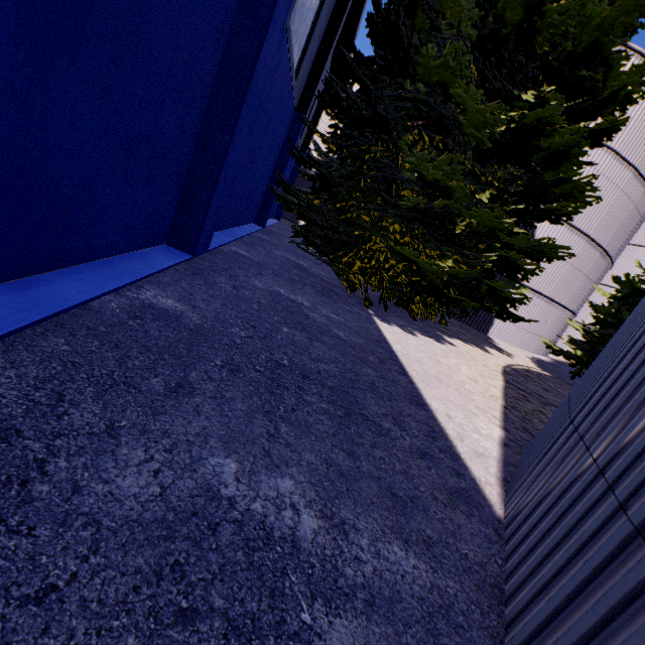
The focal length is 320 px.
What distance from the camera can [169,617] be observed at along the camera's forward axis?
1244mm

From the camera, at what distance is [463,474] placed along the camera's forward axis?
3117mm

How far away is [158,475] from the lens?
1.75m

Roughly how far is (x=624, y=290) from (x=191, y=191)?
50.0ft

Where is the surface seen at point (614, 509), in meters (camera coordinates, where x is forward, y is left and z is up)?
(1.58, -1.43, -0.92)

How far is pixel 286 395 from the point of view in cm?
303

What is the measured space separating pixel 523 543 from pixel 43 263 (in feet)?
14.8

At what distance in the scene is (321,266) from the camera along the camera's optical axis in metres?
12.2

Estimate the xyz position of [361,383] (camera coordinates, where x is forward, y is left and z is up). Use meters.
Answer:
(4.01, -0.48, -0.76)

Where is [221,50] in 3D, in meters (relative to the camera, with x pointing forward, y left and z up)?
(4.72, 1.48, 3.98)

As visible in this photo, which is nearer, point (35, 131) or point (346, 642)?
point (346, 642)

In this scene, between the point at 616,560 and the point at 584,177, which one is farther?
the point at 584,177

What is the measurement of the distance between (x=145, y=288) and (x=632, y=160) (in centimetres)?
1926

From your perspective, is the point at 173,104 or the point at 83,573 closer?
the point at 83,573

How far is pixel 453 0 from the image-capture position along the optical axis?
6.21m

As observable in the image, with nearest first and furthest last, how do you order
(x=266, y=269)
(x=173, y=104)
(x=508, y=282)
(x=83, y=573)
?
(x=83, y=573) < (x=173, y=104) < (x=266, y=269) < (x=508, y=282)

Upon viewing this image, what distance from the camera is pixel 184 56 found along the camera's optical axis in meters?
3.86

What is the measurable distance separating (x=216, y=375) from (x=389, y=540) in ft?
5.95

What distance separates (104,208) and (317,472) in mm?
3515

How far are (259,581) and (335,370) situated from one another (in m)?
2.64

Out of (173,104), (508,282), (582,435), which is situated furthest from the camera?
(508,282)

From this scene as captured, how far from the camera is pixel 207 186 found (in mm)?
5371

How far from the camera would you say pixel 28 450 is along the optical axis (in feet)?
5.16
